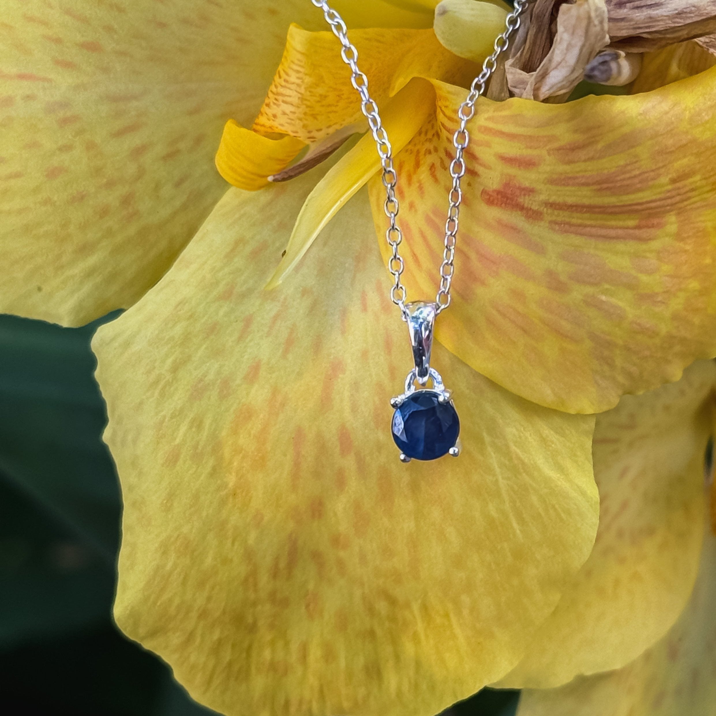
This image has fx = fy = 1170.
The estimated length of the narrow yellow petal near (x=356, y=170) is 2 cm.
